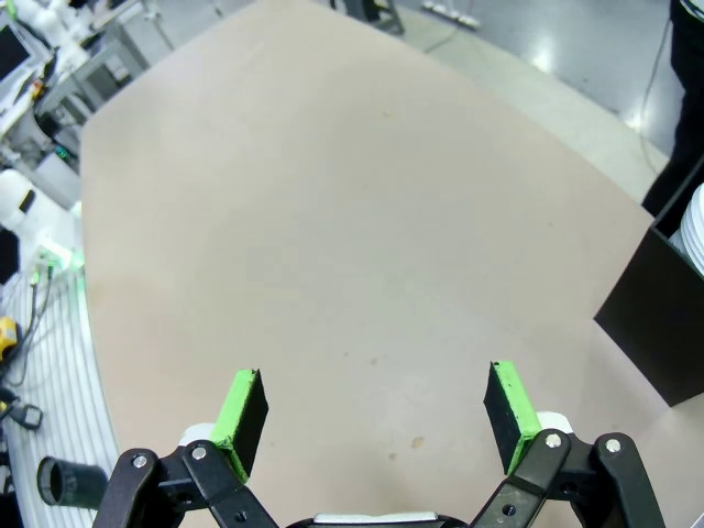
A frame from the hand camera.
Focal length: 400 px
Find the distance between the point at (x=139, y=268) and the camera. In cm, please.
48.2 cm

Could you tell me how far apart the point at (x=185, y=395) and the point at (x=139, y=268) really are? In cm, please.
20.2 cm

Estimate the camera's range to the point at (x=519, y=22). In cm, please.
195.1 cm

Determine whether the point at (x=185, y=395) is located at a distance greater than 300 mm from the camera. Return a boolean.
True

